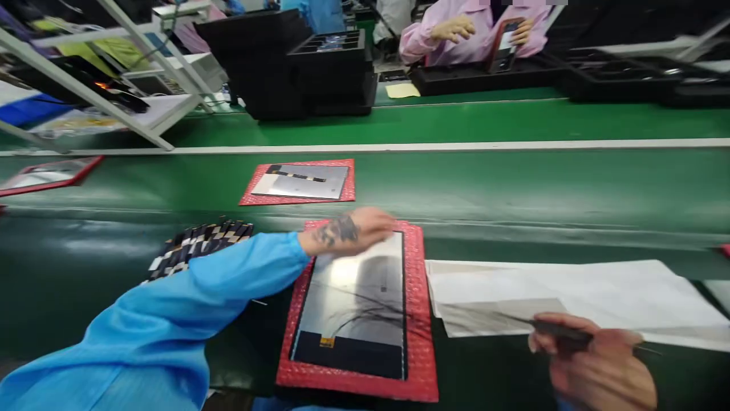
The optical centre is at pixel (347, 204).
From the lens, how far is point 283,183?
1.573 ft

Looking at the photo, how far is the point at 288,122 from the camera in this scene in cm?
73.3

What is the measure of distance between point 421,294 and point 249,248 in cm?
25.9

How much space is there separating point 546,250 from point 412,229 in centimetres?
25.1

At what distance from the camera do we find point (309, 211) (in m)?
0.419

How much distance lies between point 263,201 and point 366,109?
571 millimetres

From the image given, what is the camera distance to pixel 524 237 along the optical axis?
32.8 cm

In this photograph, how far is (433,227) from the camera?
1.144 ft

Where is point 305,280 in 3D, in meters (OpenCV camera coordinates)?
(-0.068, 0.165, 0.289)

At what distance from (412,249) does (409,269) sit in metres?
0.043

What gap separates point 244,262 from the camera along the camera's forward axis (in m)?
0.198

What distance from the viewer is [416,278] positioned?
277 millimetres

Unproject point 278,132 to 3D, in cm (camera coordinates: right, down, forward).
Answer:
(-29.1, -39.8, 74.2)

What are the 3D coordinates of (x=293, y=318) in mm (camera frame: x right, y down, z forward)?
(-79, 222, 258)

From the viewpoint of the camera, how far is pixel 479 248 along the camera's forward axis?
33.5cm

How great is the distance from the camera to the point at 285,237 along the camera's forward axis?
22.8cm
